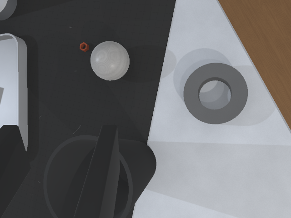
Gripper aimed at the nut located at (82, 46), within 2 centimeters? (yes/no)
no
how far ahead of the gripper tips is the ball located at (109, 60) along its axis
about 15.9 centimeters
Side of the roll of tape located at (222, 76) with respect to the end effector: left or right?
right
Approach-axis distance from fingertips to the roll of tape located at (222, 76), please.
about 14.0 centimeters
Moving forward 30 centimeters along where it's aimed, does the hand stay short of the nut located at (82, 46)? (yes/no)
no
